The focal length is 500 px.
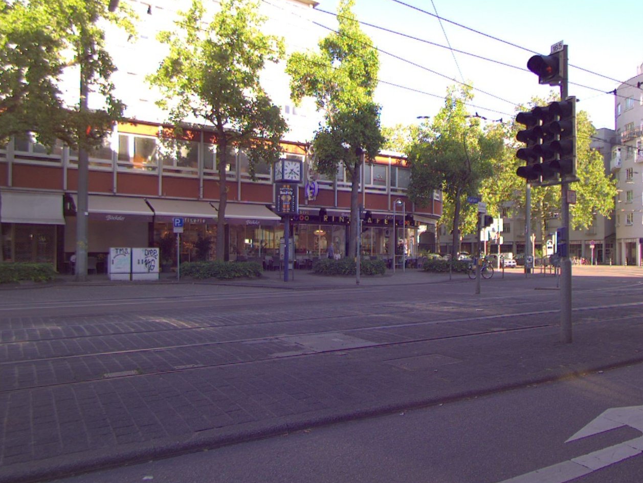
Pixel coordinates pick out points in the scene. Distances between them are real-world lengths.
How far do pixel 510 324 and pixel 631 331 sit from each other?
191 centimetres

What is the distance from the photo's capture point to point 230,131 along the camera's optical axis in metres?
26.3

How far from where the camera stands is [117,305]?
13.0m

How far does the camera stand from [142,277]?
885 inches

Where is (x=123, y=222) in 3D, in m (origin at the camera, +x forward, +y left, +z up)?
(28.50, 10.97, 1.00)

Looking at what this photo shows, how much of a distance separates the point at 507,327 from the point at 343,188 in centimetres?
2586

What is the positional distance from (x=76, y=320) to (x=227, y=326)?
9.73ft

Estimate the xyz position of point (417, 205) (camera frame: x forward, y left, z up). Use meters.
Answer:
(37.31, -7.17, 2.55)

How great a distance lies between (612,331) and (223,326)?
6409 millimetres

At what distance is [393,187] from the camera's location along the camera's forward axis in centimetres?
3864

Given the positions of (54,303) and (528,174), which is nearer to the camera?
(528,174)

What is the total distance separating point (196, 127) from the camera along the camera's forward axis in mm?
28624

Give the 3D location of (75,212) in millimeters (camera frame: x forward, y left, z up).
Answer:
(21969, 10450, 1201)

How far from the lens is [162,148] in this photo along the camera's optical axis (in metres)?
28.0

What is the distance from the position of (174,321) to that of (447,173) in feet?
89.4

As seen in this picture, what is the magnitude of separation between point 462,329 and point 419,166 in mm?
25043

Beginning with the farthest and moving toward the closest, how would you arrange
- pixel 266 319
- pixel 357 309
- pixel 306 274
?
pixel 306 274, pixel 357 309, pixel 266 319

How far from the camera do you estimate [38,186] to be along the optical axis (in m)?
24.8

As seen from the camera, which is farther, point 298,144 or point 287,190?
point 298,144

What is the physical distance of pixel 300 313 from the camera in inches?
414

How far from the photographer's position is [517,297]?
13811mm

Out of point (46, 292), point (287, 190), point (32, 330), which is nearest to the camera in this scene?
point (32, 330)

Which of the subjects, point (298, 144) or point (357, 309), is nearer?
point (357, 309)
